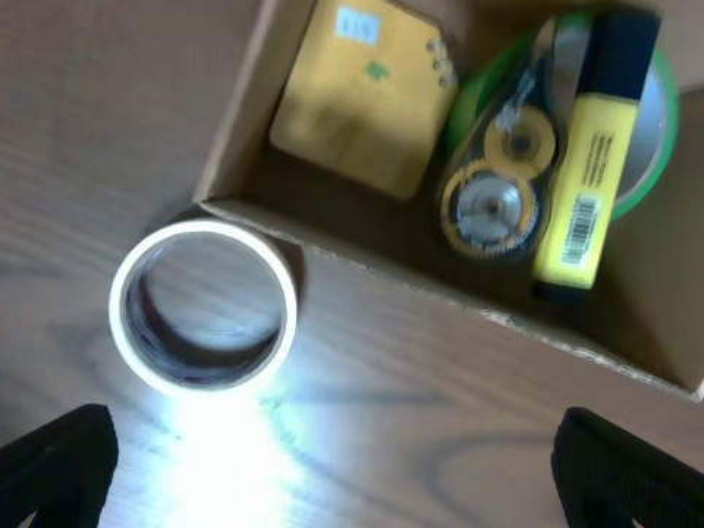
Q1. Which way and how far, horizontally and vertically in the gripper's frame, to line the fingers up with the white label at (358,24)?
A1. right 14 mm / up 76 mm

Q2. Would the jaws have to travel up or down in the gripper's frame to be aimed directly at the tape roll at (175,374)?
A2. down

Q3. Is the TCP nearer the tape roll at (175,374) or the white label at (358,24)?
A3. tape roll

